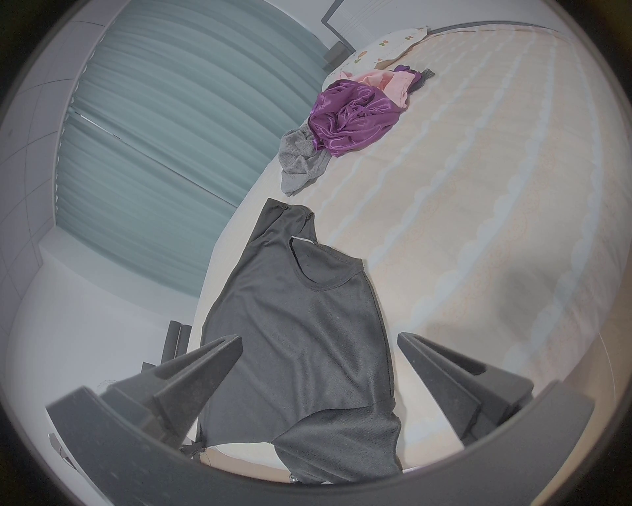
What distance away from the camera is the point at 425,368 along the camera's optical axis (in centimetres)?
6.0

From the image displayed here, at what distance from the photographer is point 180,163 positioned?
47.21 inches

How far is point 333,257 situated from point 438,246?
12.0 cm

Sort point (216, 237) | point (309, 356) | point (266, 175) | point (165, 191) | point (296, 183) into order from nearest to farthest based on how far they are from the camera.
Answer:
1. point (309, 356)
2. point (296, 183)
3. point (266, 175)
4. point (165, 191)
5. point (216, 237)

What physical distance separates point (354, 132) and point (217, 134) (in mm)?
1513

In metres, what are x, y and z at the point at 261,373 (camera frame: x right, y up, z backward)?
(-0.082, -0.183, -0.221)

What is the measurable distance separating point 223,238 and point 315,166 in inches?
39.60

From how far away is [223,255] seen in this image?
85.5 centimetres

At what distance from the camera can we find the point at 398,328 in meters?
0.132

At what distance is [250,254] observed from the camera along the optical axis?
0.442m

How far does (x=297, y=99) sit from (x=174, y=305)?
114.93 inches

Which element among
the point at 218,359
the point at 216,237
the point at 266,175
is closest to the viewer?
the point at 218,359

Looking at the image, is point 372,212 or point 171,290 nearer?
point 372,212

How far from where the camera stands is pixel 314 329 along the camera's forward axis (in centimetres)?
18.9

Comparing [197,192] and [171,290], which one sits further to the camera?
[171,290]

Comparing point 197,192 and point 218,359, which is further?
point 197,192

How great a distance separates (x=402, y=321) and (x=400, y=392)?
0.059 meters

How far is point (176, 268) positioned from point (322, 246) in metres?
2.528

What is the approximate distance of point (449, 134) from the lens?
0.516ft

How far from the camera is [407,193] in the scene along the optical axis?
0.180m

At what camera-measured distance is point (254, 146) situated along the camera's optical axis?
131.9 centimetres

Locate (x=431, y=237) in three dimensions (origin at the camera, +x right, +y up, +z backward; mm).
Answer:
(107, 14, -141)

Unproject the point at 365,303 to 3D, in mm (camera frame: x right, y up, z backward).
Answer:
(49, -50, -161)
